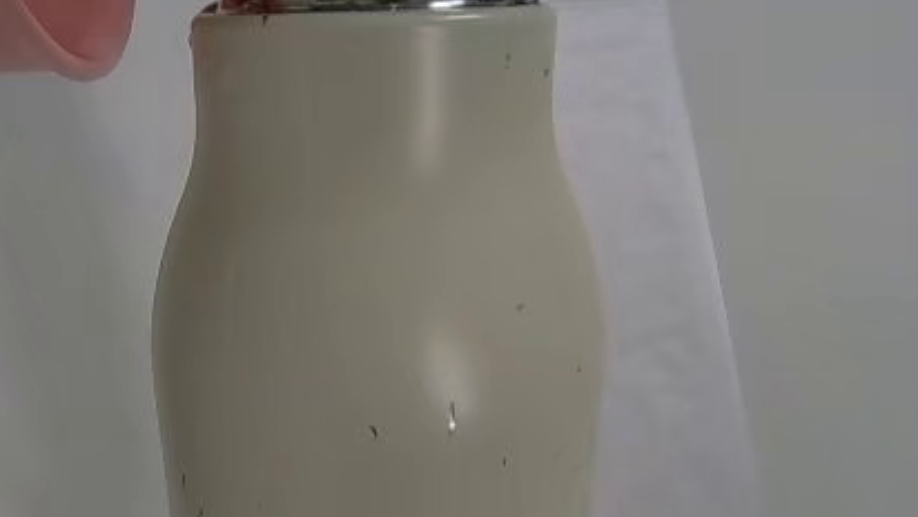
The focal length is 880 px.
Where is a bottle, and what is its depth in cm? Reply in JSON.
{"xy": [377, 333], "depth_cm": 11.1}
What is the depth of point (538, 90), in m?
0.112
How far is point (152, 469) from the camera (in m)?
0.371
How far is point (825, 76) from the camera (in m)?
0.668
